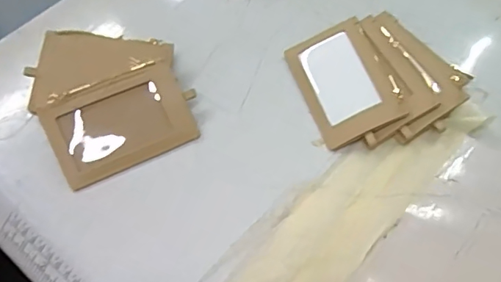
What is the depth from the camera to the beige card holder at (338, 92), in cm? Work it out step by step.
Edge pixels: (320, 33), (370, 133)
Actual size across the view ≈ 10.0 cm
Size in pixels = sqrt((370 - 320)^2 + (133 - 33)^2) = 112 px
Focal length ≈ 490 px
Depth = focal length * actual size / size in pixels = 490 * 10.0 / 112 = 43.8 cm
